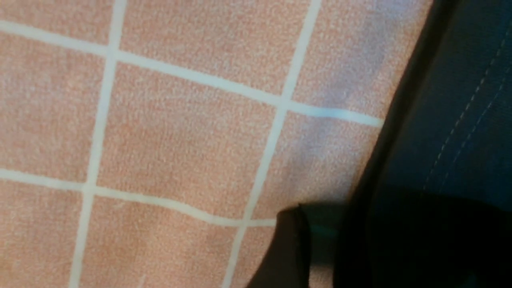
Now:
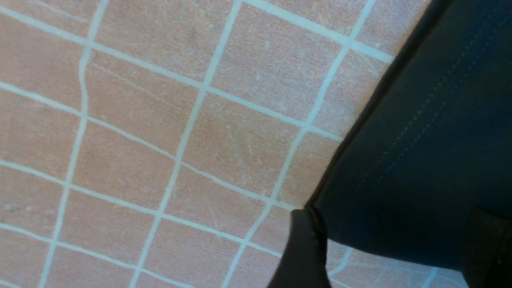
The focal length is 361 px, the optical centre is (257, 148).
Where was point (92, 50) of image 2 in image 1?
out of view
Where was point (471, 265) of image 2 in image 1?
on the gripper
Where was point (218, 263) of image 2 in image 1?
out of view
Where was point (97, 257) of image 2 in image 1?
out of view
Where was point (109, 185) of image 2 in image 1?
out of view
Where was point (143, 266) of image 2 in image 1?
out of view
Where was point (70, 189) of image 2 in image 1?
out of view
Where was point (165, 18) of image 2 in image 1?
out of view
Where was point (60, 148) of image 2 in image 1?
out of view
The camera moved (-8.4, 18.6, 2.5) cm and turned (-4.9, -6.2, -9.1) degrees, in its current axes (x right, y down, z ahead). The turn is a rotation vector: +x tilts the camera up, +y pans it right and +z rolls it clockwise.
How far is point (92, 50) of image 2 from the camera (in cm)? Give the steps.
In image 1: out of view, so can't triangulate
Depth by eye ≈ 15.1 cm
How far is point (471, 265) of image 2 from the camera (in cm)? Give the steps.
In image 1: it moves with the camera, so can't triangulate
Depth by eye ≈ 11.7 cm
